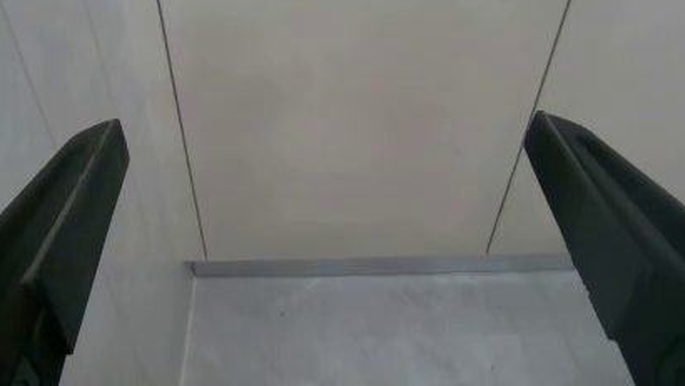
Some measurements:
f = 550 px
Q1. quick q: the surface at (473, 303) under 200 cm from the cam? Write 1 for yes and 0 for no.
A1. 1

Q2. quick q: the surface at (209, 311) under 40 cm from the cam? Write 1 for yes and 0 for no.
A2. 0

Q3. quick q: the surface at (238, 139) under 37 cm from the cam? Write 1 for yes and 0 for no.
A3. 0

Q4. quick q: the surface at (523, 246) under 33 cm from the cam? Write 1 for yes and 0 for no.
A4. 0

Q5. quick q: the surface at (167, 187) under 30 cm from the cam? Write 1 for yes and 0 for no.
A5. 0

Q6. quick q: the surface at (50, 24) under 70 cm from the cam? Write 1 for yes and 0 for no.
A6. 1

